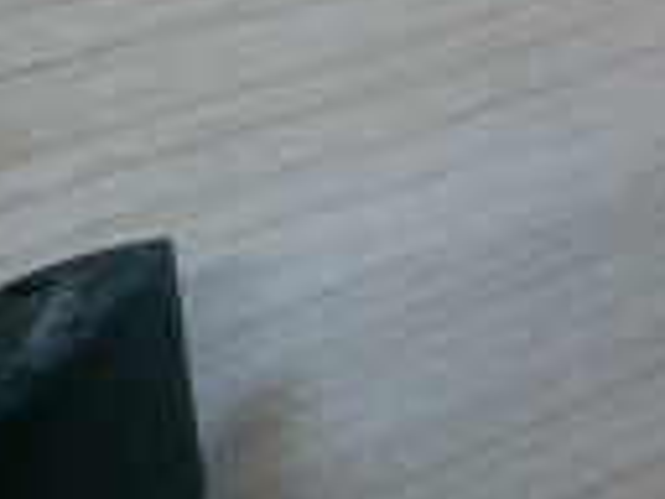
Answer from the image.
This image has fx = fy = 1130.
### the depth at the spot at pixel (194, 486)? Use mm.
99 millimeters

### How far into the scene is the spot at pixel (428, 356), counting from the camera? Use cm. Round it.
10 centimeters

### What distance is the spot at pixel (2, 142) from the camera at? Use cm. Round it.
12 centimeters

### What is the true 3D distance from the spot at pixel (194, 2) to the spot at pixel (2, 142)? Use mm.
23 millimeters

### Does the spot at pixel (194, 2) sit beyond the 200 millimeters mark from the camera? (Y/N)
N

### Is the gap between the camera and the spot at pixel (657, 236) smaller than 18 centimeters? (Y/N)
Y

